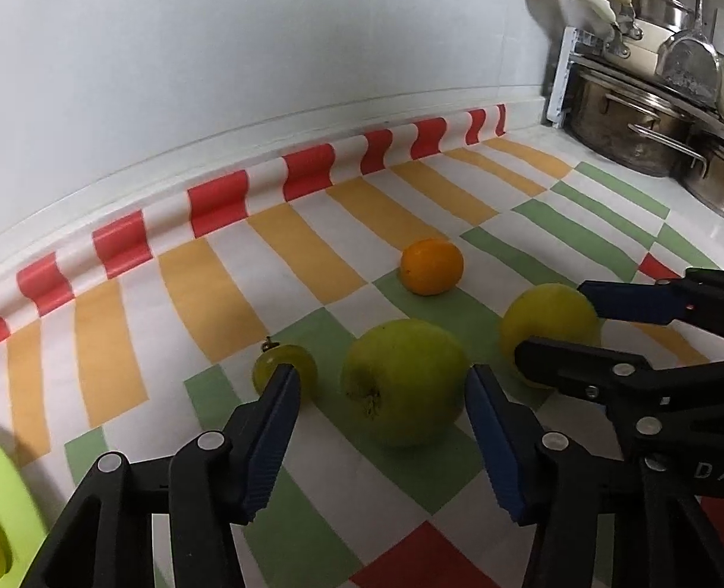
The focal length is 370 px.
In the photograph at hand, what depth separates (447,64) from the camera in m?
0.318

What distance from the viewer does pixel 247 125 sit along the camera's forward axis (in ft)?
0.787

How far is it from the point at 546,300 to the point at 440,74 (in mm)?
290

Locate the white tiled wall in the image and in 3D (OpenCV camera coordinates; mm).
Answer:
[208,53], at (-104, -156, 187)

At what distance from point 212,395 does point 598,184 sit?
1.263 ft

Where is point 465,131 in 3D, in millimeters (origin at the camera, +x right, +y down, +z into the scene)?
(112, -176, 358)

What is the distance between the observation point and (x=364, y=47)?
0.254m

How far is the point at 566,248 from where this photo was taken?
243 mm

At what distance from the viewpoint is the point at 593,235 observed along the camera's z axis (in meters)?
0.256

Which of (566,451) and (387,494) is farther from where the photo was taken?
(387,494)

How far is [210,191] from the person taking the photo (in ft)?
0.733

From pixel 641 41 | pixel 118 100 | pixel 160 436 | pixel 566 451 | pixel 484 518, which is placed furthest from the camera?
pixel 641 41

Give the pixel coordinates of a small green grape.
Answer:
(285, 357)

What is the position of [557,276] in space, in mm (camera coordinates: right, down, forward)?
(131, -11, 220)

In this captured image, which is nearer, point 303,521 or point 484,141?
point 303,521

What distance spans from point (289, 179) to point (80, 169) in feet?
0.513

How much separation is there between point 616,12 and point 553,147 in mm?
255

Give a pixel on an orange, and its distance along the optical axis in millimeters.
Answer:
[433,267], 192 millimeters

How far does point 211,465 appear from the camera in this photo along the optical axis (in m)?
0.071

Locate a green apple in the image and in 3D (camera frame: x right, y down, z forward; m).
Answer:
(403,383), at (0.013, 0.029, 0.116)

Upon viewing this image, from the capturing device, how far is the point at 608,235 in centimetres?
25.8
